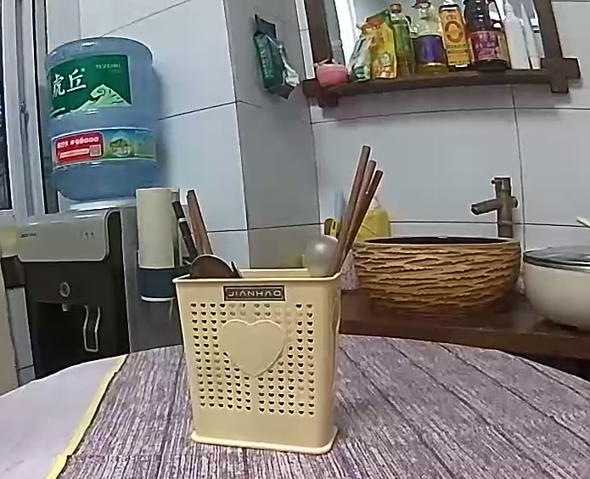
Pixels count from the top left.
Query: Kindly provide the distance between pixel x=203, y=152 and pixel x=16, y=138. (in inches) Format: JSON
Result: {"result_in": 19.1}
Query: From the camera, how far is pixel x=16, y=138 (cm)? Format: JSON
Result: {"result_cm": 118.8}
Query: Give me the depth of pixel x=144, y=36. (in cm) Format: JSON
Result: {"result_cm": 125.8}
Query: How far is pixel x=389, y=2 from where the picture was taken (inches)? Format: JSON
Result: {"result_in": 54.1}
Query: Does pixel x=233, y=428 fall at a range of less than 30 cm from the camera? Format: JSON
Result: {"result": false}
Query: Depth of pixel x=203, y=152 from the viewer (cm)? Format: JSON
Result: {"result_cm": 121.0}
